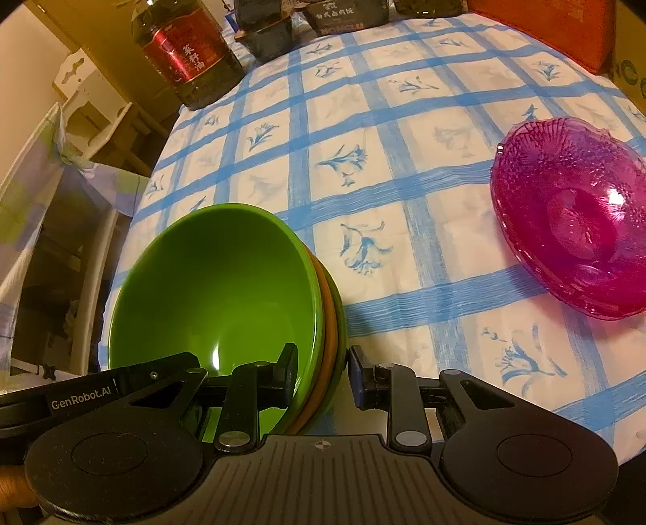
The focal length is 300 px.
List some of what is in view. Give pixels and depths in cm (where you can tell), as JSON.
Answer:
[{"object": "white chair", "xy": [86, 102]}, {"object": "pink glass dish", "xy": [573, 218]}, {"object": "green bowl", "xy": [218, 283], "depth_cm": 19.1}, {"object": "orange bowl", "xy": [330, 331], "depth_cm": 12.5}, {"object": "oil bottle", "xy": [186, 53], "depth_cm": 42.0}]

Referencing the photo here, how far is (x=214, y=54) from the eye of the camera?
45.7cm

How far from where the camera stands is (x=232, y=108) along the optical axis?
47.1 centimetres

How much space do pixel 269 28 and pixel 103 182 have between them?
0.661 meters

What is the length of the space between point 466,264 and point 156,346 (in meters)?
0.238

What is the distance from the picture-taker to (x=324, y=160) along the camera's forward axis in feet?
1.065

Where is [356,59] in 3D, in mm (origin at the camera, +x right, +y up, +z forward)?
(58, 363, 403)

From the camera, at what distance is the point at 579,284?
0.166m

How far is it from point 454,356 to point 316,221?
179 millimetres

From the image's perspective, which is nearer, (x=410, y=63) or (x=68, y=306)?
(x=410, y=63)

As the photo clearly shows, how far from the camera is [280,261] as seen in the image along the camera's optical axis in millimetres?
169

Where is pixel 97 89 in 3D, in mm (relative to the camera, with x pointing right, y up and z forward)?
(-1171, 993, 1006)

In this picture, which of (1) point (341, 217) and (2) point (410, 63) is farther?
(2) point (410, 63)

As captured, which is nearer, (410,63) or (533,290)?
(533,290)

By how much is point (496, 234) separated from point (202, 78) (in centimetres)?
59.4

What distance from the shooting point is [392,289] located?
0.785 ft

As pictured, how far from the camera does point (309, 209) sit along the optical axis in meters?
0.303

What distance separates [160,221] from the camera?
0.405m
